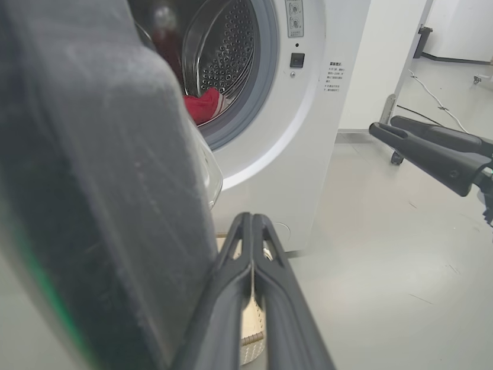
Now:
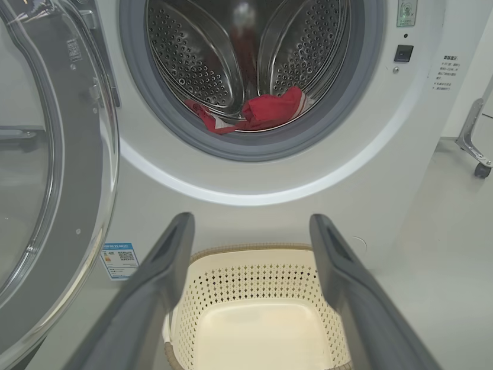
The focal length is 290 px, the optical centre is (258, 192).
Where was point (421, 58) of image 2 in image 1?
[312, 64]
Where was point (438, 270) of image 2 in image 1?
[357, 247]
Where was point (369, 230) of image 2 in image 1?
[289, 215]
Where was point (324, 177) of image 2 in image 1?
[242, 170]
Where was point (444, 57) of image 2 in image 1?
[330, 63]
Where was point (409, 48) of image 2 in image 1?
[301, 55]
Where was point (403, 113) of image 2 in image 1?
[303, 111]
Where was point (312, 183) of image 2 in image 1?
[232, 176]
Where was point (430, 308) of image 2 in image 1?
[349, 280]
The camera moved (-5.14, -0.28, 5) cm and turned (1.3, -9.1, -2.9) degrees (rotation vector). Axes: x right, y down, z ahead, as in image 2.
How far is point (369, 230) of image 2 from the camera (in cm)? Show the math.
Same point in image 1: (289, 215)
Lens distortion: small
With the camera's turn undone = (289, 215) rotated by (-1.3, 9.1, 2.9) degrees = (335, 225)
Shift in x = 335 - 369 = -34 px
Pixels from centre = 335 - 258 = 77 px
Depth = (focal length · move right - pixels from centre · move ahead) / shift = (290 · (-5.14) - 77 · 5) / (-34) = (-1490.6 - 385) / (-34) = -1875.6 / (-34) = 55.2 cm
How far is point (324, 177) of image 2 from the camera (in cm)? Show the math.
Same point in image 1: (242, 170)
Lens distortion: small
With the camera's turn undone = (242, 170) rotated by (-1.3, 9.1, 2.9) degrees = (289, 177)
Shift in x = 289 - 324 = -35 px
Pixels from centre = 289 - 258 = 31 px
Depth = (focal length · move right - pixels from centre · move ahead) / shift = (290 · (-5.14) - 31 · 5) / (-35) = (-1490.6 - 155) / (-35) = -1645.6 / (-35) = 47.0 cm
